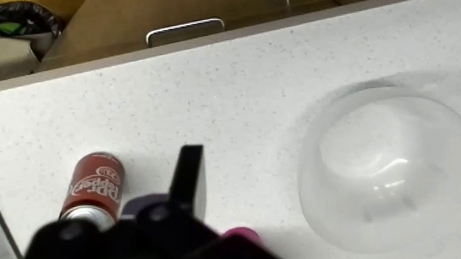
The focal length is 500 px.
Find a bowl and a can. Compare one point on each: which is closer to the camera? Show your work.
Bowl: at (317, 206), depth ≈ 60.5 cm
Can: at (98, 182), depth ≈ 52.6 cm
Comparison: 52.6 < 60.5
Closer to the camera: can
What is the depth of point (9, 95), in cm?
51.8
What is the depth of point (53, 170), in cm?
56.4
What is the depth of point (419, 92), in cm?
58.3
